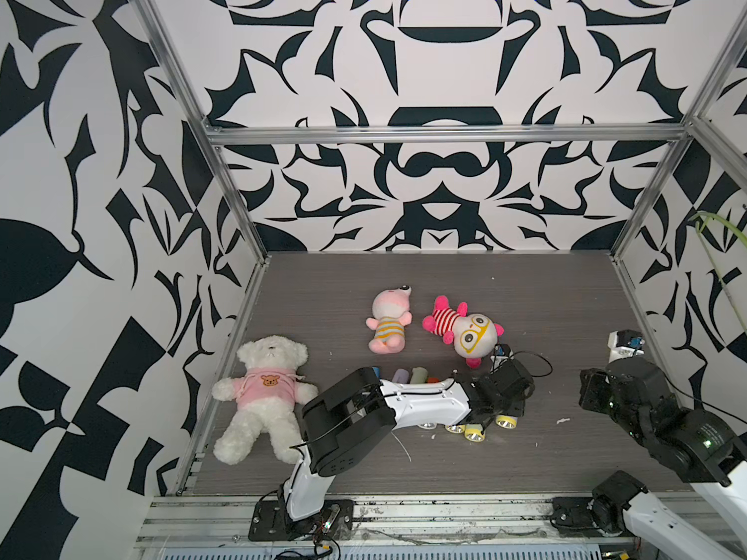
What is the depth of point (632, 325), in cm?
108.4
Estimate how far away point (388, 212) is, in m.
1.153
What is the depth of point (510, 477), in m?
0.811
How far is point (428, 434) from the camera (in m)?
0.866
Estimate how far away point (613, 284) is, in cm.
118.1
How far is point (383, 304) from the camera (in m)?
1.006
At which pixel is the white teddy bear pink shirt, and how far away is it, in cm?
(267, 395), 83.9 cm
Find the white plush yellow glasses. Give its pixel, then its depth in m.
(473, 336), 0.943 m
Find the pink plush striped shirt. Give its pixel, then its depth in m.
(391, 307), 1.006 m
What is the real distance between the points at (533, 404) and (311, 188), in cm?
83.8
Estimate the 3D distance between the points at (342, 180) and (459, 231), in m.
0.395
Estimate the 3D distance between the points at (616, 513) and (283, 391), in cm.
71.0
